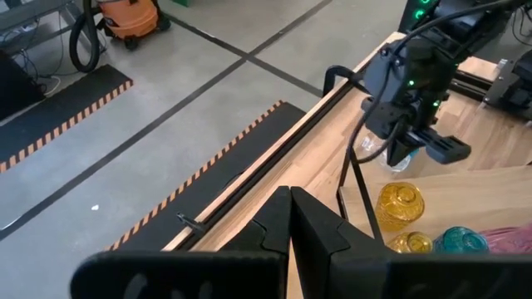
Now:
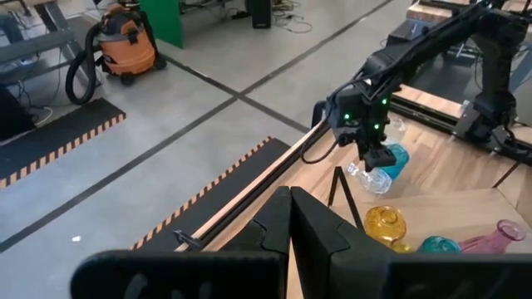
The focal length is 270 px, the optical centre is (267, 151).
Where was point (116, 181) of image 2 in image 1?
[128, 150]
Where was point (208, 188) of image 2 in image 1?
[218, 155]
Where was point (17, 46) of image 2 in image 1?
[16, 12]
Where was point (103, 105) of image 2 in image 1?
[109, 72]
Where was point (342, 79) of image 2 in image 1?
[360, 34]
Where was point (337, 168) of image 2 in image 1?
[349, 150]
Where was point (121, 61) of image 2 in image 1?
[123, 24]
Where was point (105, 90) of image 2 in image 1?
[110, 55]
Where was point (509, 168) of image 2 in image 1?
out of view
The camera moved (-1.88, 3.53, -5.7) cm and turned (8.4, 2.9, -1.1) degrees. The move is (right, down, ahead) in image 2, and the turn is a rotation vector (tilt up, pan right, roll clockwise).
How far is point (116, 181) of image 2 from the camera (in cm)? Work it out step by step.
In image 1: (128, 150)
Lens distortion: small
Without the rotation = (128, 150) rotated by (-8.4, -2.9, 1.1) degrees = (108, 187)
Parallax in x = 108 − 116 = -8 px, too small to triangulate
Depth ≈ 185.1 cm
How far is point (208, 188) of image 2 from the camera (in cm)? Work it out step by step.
In image 1: (218, 155)
Lens distortion: small
Without the rotation = (218, 155) rotated by (-8.4, -2.9, 1.1) degrees = (203, 194)
Parallax in y = 194 − 188 = 6 px, too small to triangulate
Depth ≈ 177.3 cm
